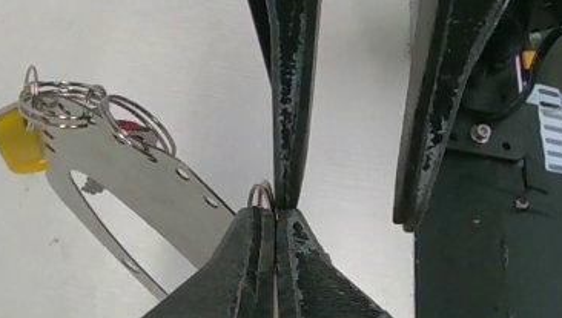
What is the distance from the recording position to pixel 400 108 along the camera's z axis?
0.462 meters

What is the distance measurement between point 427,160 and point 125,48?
13.10 inches

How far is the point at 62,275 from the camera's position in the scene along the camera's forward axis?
0.374 meters

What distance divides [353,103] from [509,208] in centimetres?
12.5

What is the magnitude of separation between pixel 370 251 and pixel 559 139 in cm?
17.4

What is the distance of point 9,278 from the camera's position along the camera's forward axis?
0.369m

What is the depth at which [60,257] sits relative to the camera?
14.90 inches

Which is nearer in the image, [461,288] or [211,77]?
[461,288]

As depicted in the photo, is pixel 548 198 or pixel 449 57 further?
pixel 548 198

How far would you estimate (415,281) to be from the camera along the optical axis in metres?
0.412

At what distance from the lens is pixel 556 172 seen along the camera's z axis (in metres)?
0.464

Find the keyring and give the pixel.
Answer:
(137, 186)

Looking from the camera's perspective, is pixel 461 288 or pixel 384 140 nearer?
pixel 461 288

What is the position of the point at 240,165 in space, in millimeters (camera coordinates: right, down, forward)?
(-26, 4, 423)

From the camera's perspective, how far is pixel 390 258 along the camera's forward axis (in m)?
0.414

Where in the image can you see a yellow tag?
[16, 143]

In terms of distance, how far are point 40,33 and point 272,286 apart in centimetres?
38.3

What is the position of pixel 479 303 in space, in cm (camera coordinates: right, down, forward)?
(12.3, 8.9, 41.4)

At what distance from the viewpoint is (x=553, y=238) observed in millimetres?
442
